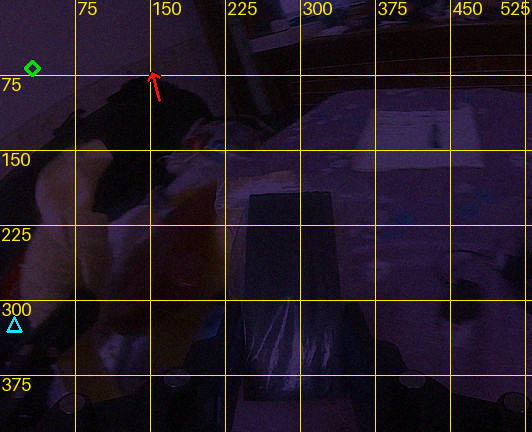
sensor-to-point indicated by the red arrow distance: 157 centimetres
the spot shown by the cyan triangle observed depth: 15 centimetres
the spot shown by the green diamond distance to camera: 112 centimetres
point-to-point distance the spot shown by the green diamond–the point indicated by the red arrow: 61 centimetres
